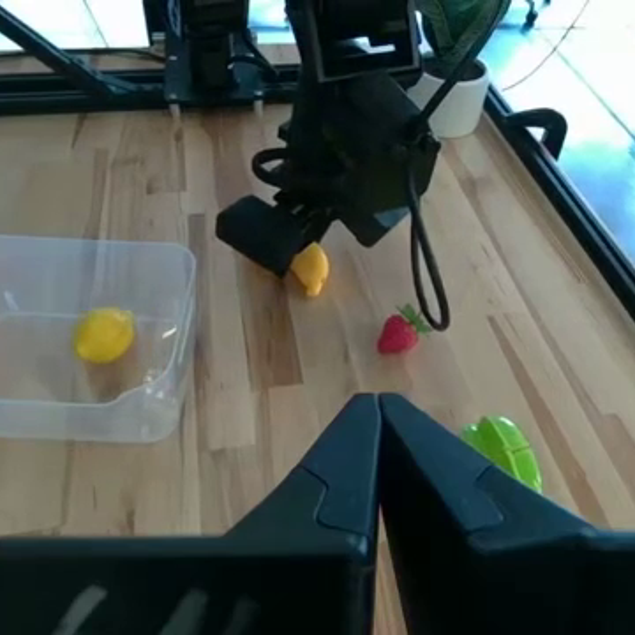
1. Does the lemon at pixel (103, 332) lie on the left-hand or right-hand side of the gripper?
left
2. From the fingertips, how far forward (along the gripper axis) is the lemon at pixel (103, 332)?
12.7 inches
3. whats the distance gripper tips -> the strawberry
15.0 inches
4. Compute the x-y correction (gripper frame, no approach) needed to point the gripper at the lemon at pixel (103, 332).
7.3 inches to the left, 4.4 inches down
